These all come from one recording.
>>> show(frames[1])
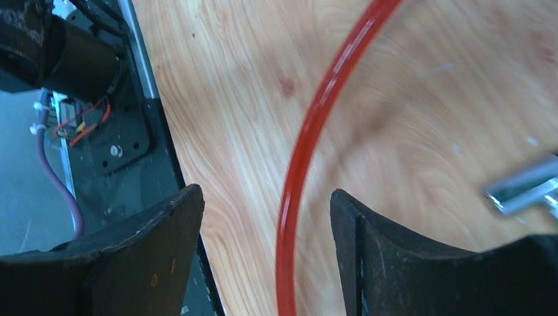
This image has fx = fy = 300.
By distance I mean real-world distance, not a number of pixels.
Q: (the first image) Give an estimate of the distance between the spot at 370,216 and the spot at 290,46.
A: About 17.7cm.
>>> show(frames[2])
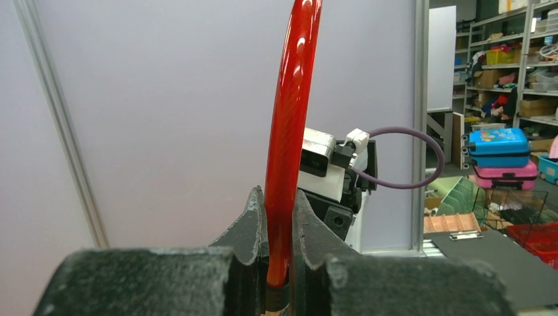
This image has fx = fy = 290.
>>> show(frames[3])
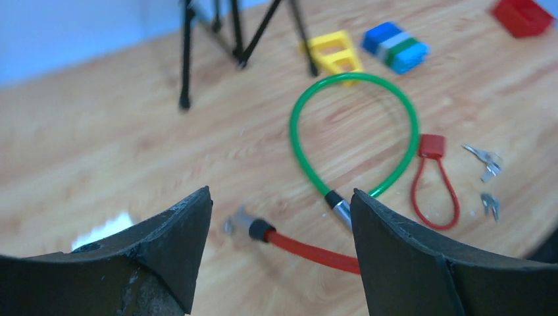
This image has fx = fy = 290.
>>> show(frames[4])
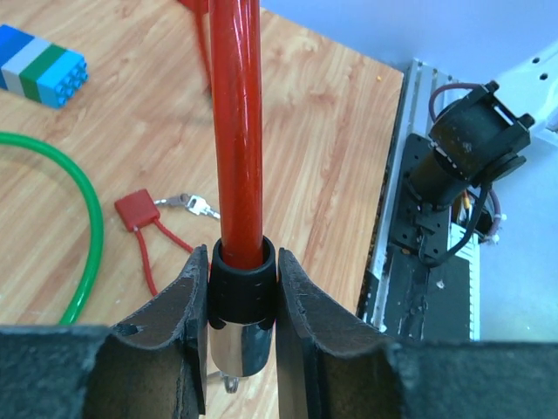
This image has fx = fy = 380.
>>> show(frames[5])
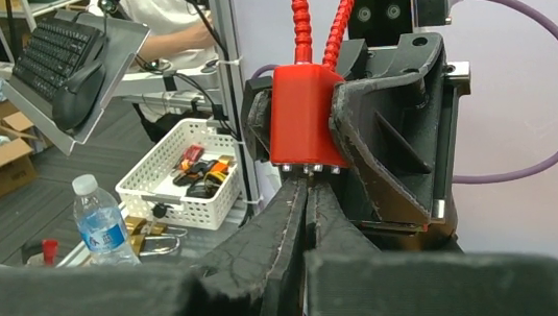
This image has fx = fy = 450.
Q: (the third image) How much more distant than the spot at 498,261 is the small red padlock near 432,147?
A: Roughly 33.0cm.
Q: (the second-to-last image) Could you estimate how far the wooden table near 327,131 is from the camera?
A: Depth: 51.9cm.
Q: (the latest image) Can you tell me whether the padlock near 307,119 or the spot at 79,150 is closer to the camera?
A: The padlock near 307,119 is closer to the camera.
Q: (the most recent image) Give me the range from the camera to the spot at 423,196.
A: I'd say 18.2cm.
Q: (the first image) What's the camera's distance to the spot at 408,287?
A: Maybe 6.1cm.
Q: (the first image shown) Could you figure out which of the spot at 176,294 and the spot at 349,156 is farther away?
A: It's the spot at 349,156.
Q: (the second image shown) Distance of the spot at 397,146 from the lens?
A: The spot at 397,146 sits about 80.3cm away.
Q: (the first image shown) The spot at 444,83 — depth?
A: The camera is 19.6cm from the spot at 444,83.
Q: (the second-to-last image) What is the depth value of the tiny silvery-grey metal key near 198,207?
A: Depth: 38.8cm.
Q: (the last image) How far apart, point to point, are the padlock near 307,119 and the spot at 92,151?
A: It comes to 309.0cm.
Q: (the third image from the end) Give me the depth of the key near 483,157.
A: Roughly 40.9cm.
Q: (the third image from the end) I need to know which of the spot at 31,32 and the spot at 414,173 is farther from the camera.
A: It would be the spot at 31,32.
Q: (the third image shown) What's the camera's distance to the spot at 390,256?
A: The depth is 9.4cm.
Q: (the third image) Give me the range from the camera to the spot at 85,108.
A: Maybe 45.4cm.
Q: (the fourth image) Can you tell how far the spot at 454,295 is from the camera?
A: It's about 43.0cm away.
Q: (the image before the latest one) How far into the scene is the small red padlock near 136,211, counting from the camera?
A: Around 34.4cm.
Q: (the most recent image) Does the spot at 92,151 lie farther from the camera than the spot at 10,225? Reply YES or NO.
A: YES
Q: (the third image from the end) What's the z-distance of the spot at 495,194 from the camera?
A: Its depth is about 38.1cm.
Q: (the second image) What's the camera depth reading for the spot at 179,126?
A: Maybe 82.7cm.
